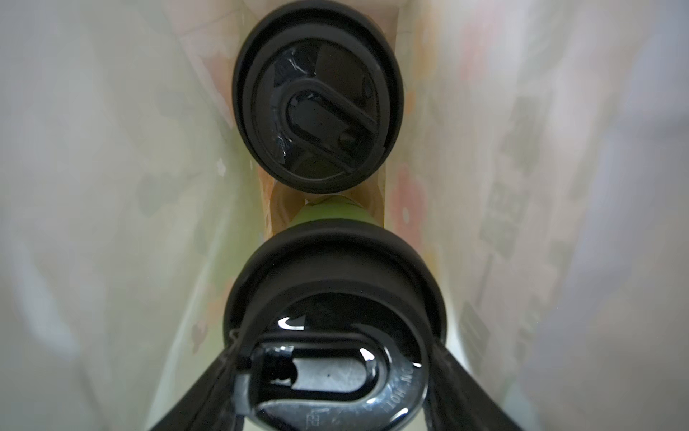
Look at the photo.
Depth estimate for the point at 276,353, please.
7.6 cm.
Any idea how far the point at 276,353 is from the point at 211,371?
1.8 cm.
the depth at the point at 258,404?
7.3 cm.
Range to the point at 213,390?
6.2 cm.
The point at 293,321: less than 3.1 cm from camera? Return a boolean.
False
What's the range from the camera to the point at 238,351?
7.3 cm.
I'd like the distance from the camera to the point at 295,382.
7.7 cm.
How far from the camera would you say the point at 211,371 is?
6.8 cm.
